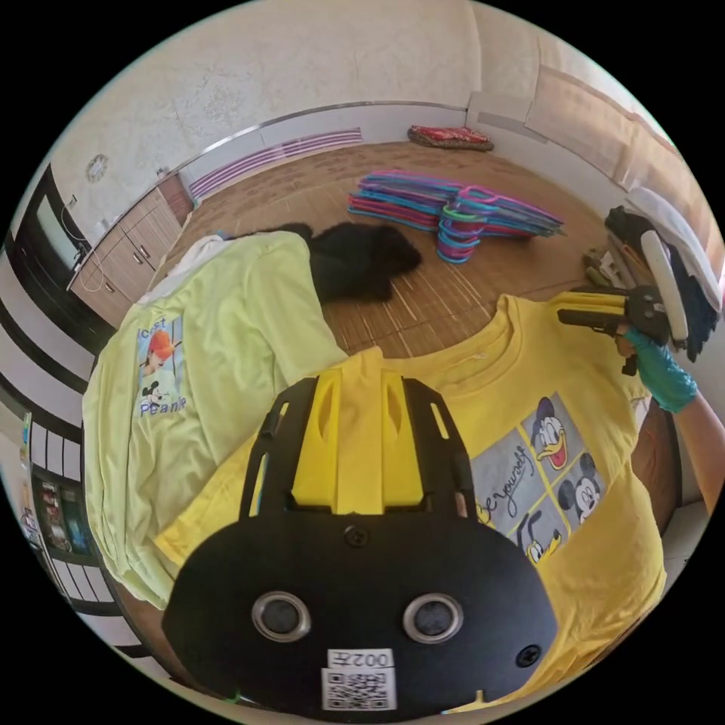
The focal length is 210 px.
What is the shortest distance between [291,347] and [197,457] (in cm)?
20.8

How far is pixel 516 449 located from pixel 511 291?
1.009 feet

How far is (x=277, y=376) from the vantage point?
0.820ft

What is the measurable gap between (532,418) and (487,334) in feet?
0.480

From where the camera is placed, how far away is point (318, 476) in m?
0.067

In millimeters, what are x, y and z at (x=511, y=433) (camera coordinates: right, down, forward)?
(191, 84, 234)

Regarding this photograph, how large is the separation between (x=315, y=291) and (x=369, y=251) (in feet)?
0.379

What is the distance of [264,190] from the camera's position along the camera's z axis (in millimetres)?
846

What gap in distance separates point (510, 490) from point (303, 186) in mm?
1225

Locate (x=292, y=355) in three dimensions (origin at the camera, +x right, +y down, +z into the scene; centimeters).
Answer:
(-8.3, -1.5, 23.4)

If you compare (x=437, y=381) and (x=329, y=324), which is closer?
(x=437, y=381)

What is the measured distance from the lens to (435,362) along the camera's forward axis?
0.298 m

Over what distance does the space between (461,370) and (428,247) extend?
1.011 ft

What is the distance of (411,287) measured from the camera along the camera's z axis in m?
0.371

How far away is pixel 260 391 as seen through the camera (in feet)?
0.819

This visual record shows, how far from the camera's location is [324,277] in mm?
328

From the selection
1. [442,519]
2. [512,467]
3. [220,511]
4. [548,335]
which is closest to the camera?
[442,519]

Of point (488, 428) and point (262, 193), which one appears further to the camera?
point (262, 193)

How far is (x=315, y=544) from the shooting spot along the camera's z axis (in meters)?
0.043

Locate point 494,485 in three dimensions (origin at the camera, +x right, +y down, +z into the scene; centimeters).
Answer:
(15.0, 13.6, 20.1)

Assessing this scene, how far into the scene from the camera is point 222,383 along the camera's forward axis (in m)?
0.257

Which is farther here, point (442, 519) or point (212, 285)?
point (212, 285)

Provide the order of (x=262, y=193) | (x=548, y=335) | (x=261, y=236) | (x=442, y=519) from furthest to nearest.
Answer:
(x=262, y=193) → (x=261, y=236) → (x=548, y=335) → (x=442, y=519)
